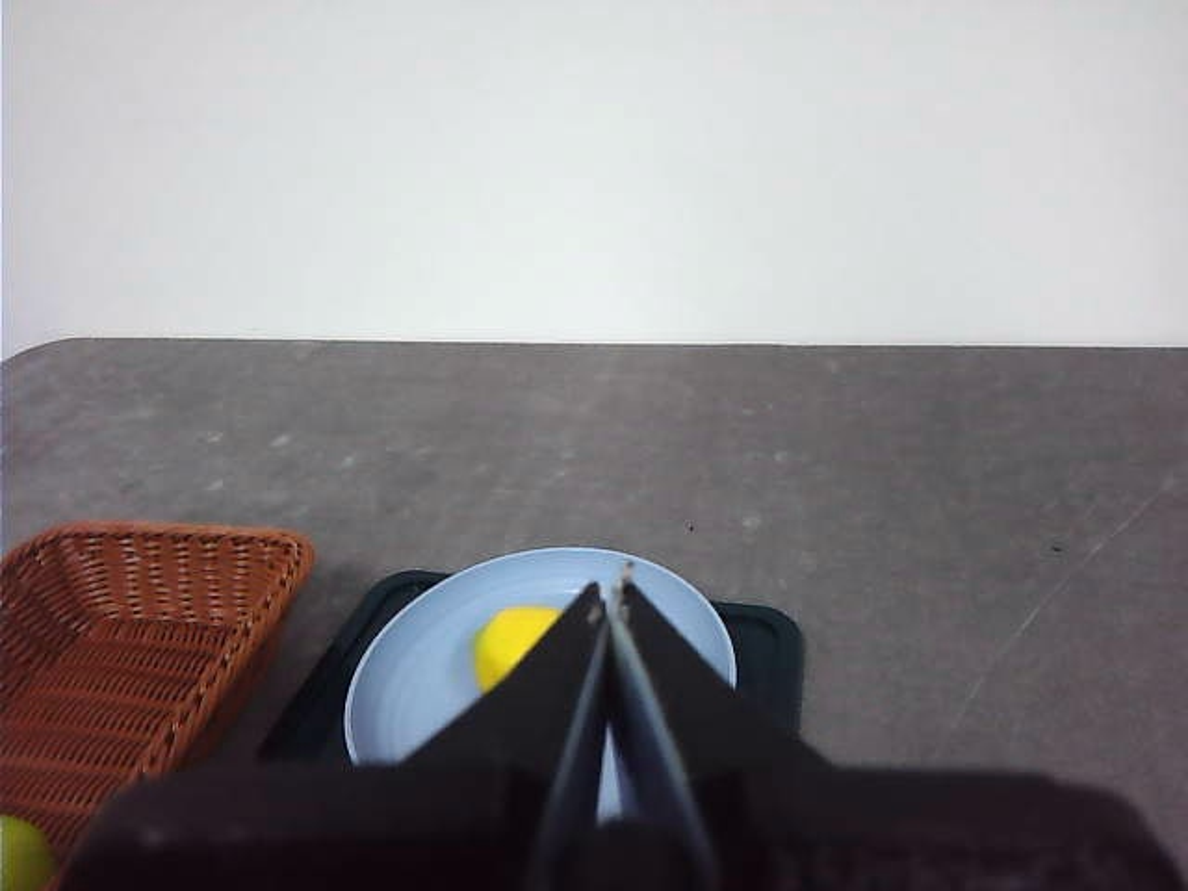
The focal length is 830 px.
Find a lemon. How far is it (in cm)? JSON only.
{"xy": [513, 630], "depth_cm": 41.8}
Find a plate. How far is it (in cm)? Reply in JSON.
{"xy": [414, 685], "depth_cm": 45.6}
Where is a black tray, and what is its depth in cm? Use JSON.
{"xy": [769, 648], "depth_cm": 46.9}
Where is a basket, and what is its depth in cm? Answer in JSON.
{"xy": [138, 626], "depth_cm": 51.9}
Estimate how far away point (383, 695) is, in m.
0.445
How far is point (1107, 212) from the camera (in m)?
0.694
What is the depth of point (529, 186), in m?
0.780
